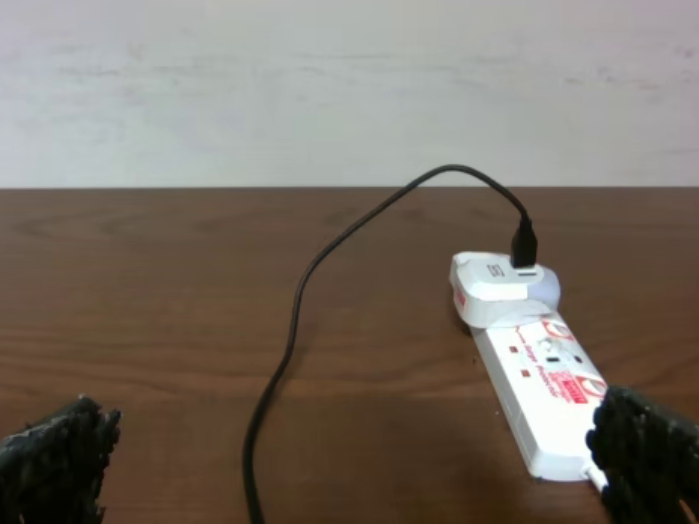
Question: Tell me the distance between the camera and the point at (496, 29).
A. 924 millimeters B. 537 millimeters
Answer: B

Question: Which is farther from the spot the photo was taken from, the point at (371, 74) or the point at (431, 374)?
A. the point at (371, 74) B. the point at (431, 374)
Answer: A

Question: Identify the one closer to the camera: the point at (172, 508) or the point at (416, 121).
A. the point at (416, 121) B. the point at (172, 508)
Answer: B

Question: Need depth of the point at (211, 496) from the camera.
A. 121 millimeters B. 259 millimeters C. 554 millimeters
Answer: B

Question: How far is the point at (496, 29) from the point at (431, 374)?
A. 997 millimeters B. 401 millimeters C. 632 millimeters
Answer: B

